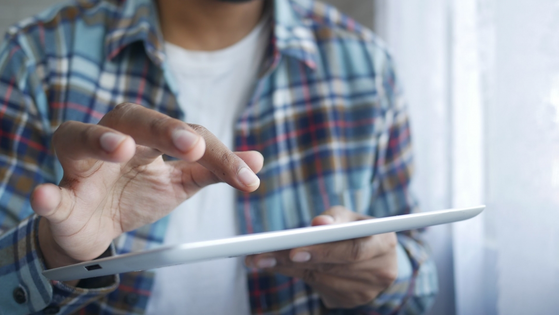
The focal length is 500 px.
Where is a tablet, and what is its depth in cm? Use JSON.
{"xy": [257, 242], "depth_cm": 24.9}
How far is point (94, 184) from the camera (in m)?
0.32
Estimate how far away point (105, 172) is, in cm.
32.2
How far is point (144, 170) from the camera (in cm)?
34.6
